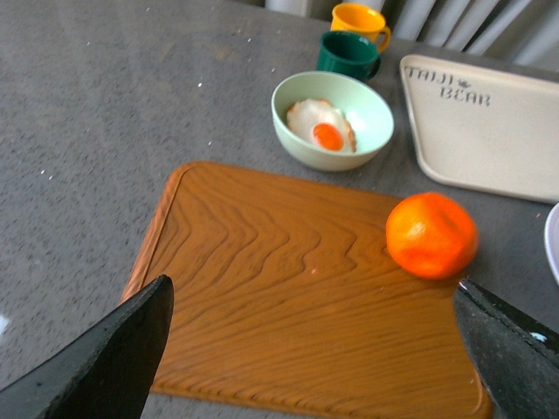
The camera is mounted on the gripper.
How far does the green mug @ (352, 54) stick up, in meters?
Its top is 0.063 meters up.
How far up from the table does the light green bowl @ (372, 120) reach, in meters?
It stands 0.052 meters high.
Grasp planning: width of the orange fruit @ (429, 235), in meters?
About 0.072 meters, judging by the image.
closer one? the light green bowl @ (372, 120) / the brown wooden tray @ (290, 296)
It's the brown wooden tray.
